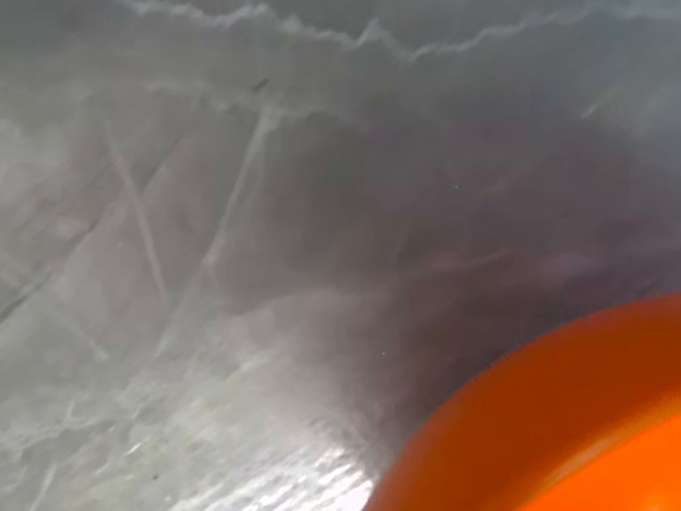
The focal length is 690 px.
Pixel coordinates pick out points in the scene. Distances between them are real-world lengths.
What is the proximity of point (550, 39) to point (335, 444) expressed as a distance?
80mm

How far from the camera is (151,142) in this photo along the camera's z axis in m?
0.12

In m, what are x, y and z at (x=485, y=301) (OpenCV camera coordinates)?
(0.026, 0.008, 0.129)

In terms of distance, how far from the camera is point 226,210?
0.402 ft

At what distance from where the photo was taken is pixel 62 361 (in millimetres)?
131

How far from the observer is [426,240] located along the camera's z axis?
0.13 meters

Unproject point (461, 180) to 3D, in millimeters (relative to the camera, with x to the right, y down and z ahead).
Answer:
(21, -12, 122)

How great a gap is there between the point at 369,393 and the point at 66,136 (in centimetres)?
7.1

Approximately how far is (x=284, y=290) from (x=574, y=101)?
5.8 centimetres

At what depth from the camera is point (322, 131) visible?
11.9cm

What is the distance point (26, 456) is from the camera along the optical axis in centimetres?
13.7

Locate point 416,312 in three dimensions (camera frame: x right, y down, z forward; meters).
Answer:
(0.014, 0.010, 0.130)

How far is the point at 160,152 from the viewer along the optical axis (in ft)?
0.39

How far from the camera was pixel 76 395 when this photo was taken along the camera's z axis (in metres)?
0.13

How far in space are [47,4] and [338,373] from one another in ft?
0.26

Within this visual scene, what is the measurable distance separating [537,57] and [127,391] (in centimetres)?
9.4

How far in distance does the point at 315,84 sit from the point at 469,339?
0.172ft

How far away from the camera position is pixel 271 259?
0.13m
